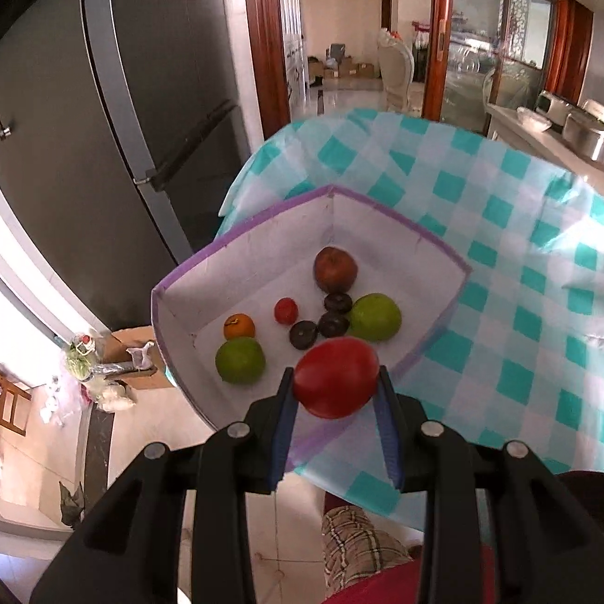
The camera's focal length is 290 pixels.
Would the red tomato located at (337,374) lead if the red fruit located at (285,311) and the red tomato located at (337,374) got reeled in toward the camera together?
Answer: yes
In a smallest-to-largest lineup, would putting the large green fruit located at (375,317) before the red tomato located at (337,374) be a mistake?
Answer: yes
